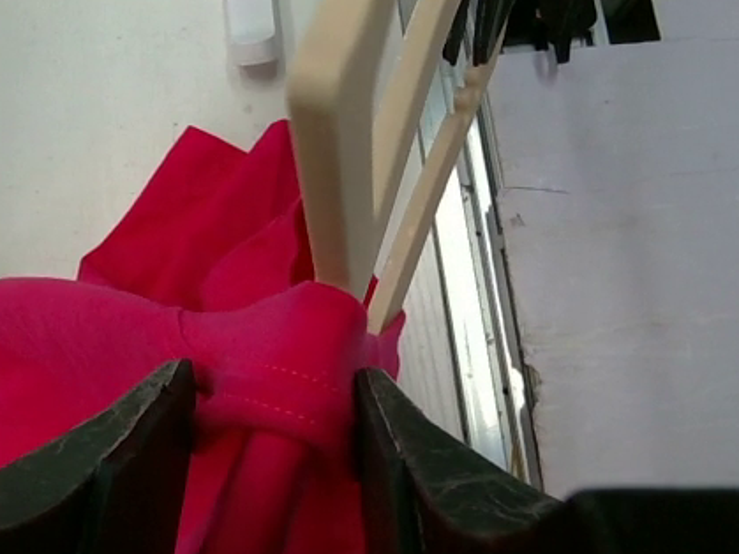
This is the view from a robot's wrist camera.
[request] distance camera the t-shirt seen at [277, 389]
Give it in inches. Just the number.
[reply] 5.1
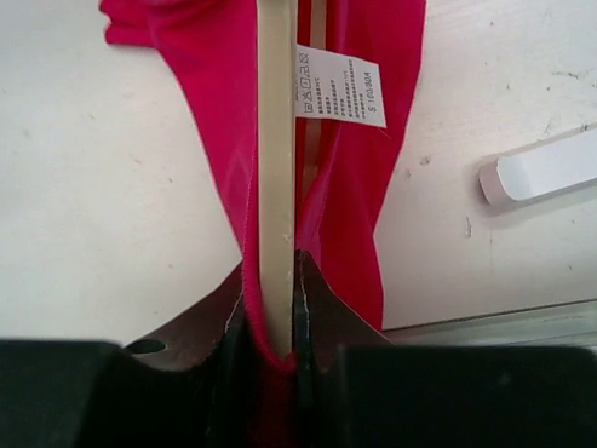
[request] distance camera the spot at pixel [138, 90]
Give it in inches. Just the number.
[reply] 14.8
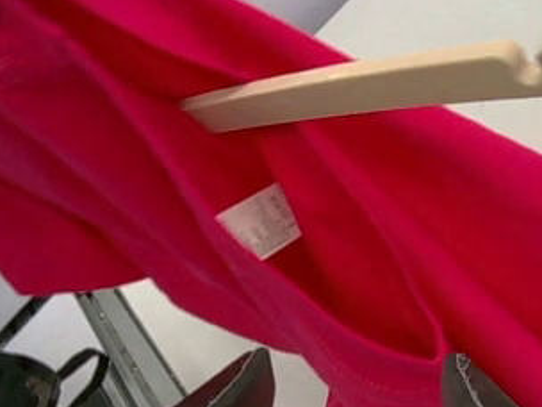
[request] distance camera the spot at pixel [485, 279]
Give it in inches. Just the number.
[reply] 10.5
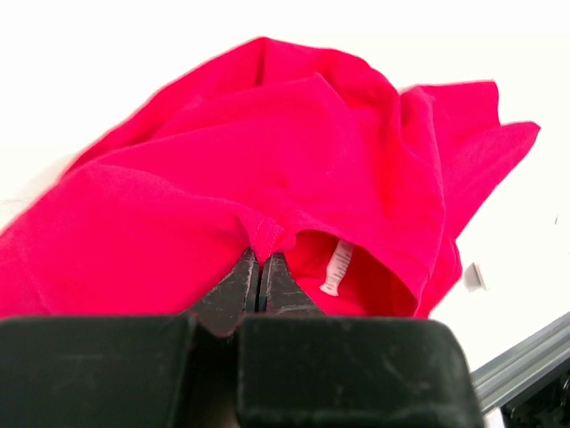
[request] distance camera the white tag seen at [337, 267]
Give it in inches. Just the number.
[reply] 10.5
